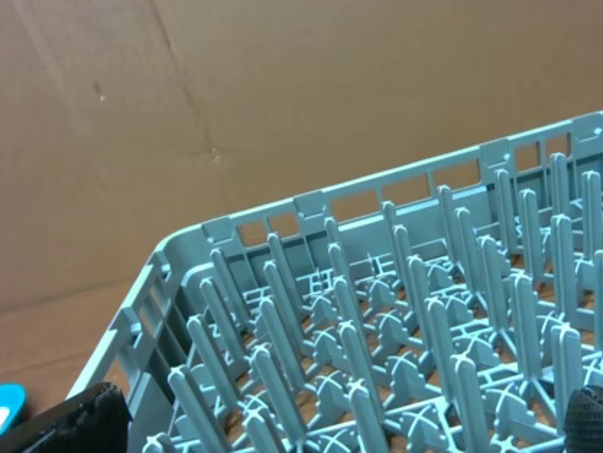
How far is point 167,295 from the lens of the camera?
426 millimetres

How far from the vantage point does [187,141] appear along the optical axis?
594 mm

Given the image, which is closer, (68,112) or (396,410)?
(396,410)

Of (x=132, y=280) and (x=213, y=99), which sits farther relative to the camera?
(x=132, y=280)

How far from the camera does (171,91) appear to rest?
1.874 feet

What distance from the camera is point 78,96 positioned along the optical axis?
0.579 m

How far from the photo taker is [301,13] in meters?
0.528

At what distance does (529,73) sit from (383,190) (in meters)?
0.236

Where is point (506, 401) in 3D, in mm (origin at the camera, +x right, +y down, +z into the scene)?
(120, 102, 260)

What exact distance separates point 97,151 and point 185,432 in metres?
0.406

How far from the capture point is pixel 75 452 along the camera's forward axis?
0.081 m

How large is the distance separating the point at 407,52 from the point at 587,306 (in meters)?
0.342

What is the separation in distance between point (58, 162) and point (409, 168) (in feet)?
1.447

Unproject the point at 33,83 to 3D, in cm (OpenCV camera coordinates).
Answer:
(-30.8, -16.6, 57.6)

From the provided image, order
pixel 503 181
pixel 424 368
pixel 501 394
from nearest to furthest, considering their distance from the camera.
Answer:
pixel 501 394 < pixel 424 368 < pixel 503 181

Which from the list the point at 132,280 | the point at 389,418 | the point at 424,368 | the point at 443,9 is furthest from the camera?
the point at 132,280

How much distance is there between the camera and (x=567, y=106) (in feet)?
1.801

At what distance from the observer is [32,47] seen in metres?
0.559

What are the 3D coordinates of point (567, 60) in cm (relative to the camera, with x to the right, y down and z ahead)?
(31.4, -19.7, 52.8)

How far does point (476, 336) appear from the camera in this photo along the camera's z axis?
1.082 feet

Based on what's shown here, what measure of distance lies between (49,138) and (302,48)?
328 mm

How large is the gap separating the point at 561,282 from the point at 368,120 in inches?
12.52

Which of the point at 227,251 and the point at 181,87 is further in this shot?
the point at 181,87
